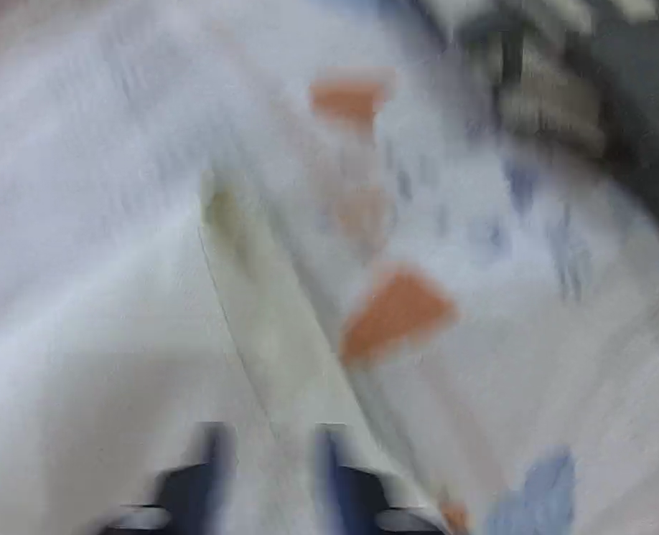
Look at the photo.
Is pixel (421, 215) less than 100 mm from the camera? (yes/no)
No
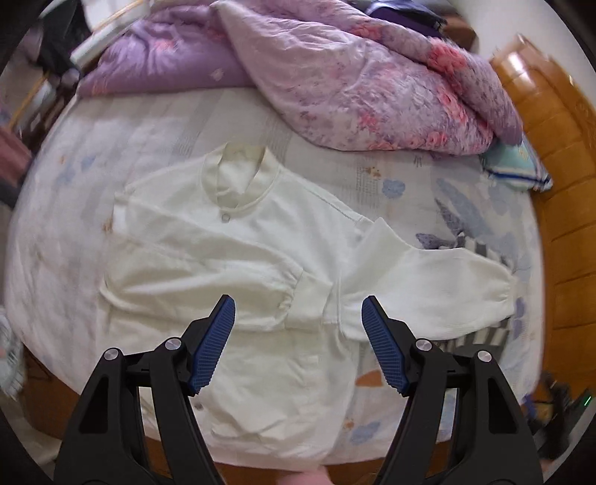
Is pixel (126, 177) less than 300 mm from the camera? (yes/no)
No
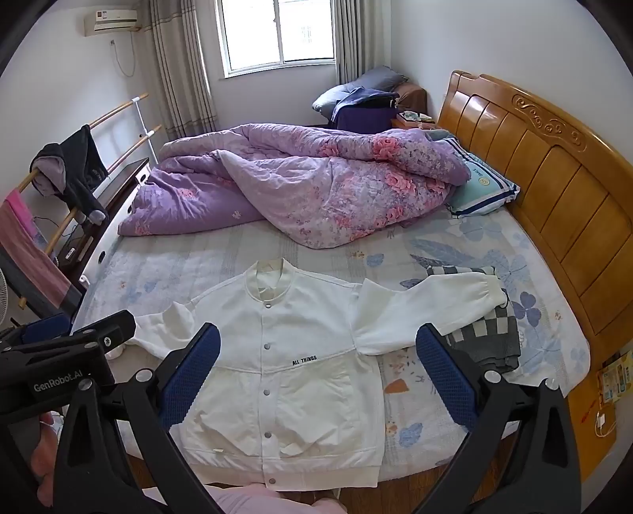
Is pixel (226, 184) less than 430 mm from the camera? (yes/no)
No
